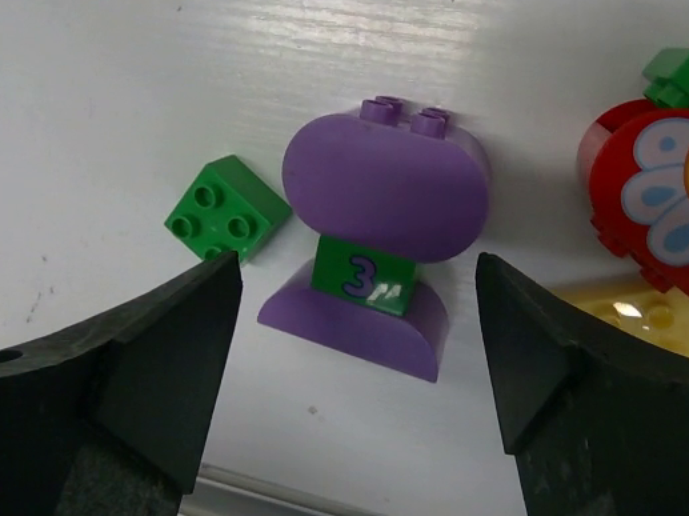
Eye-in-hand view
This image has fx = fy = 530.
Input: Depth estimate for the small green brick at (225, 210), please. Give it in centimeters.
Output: 18.3 centimetres
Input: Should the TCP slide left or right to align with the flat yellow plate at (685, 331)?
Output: Right
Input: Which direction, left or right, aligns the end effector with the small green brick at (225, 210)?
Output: Left
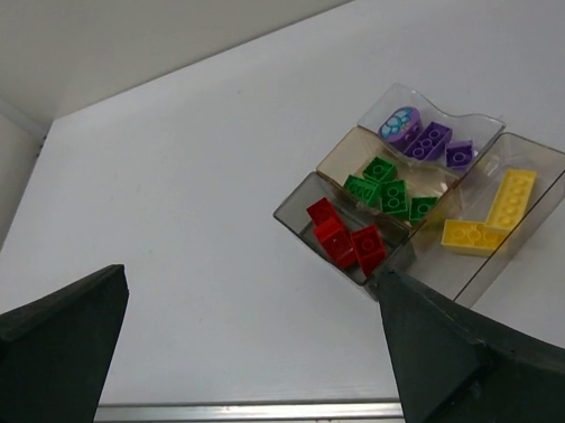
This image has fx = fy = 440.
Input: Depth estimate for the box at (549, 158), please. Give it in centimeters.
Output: 45.8 centimetres
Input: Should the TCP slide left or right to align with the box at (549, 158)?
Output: Right
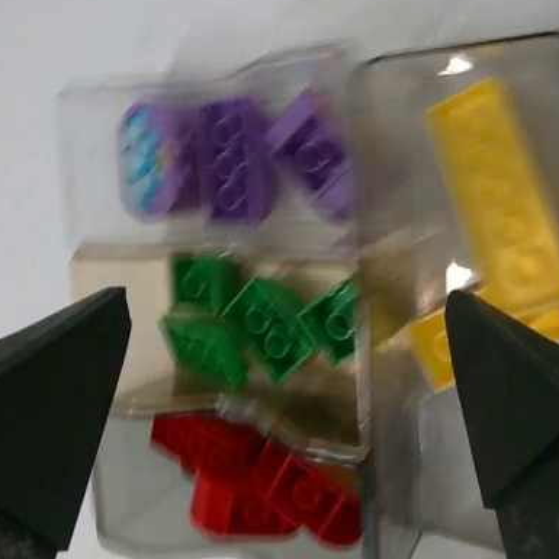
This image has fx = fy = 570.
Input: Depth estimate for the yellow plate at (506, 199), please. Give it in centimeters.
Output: 22.0 centimetres
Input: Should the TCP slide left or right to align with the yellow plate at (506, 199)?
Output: Right
